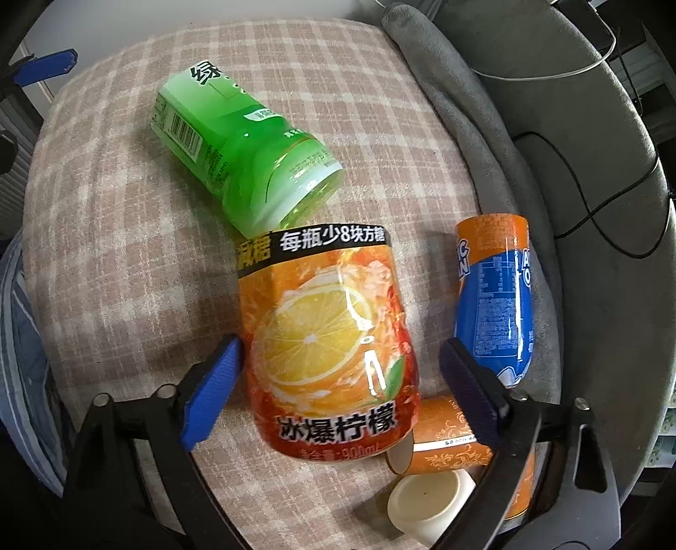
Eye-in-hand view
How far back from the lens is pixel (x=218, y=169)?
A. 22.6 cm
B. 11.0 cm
B. 11.0 cm
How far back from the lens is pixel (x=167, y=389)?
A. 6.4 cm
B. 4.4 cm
A. 6.4 cm
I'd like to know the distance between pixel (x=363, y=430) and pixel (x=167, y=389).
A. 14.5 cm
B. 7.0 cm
B. 7.0 cm
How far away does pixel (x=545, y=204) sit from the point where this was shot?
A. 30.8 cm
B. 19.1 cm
B. 19.1 cm
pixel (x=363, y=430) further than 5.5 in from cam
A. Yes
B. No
B. No
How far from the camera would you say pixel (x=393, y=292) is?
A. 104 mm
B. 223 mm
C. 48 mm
A. 104 mm
